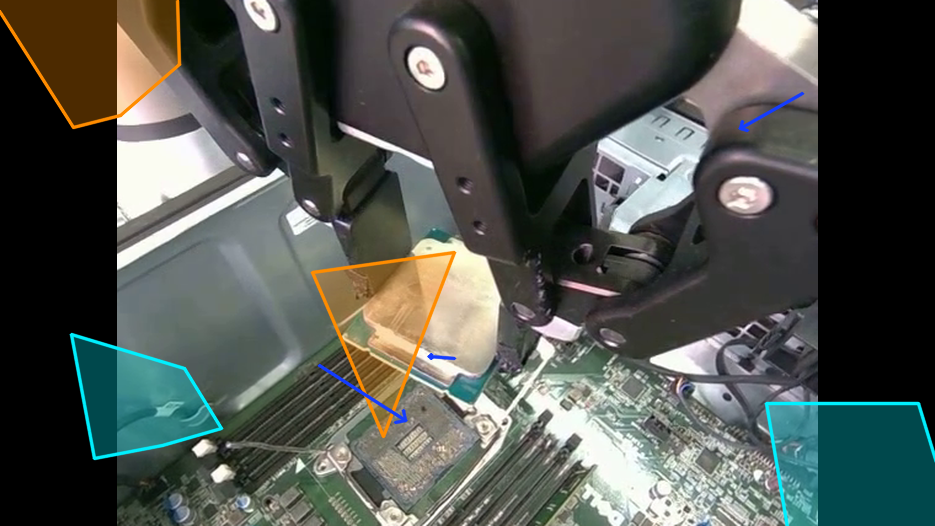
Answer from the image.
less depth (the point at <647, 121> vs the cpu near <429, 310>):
the cpu near <429, 310>
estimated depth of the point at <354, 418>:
12 inches
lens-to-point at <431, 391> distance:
12 inches
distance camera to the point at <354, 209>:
5 inches
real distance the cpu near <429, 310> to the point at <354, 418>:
7 inches
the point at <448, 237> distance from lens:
7 inches
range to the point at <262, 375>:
12 inches
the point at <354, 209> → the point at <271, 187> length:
4 inches
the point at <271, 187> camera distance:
8 inches
